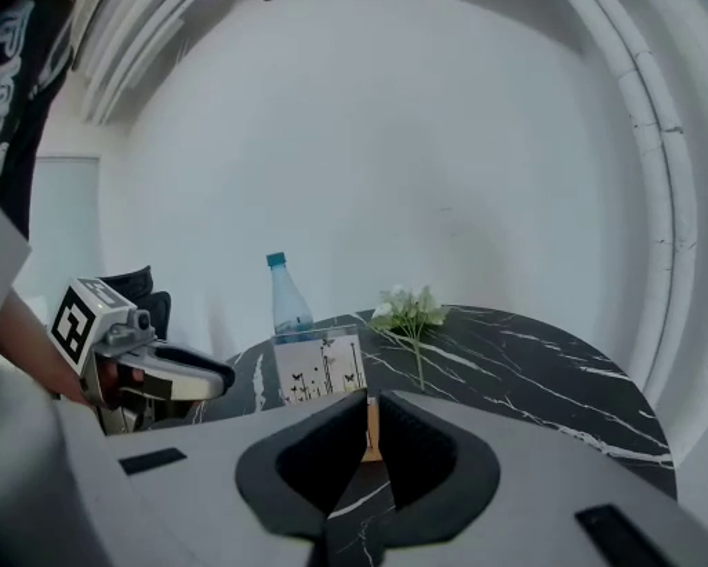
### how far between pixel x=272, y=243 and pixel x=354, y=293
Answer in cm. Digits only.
37.6

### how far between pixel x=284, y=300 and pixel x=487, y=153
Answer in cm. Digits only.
65.0

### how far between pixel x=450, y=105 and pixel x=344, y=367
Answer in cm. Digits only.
74.1

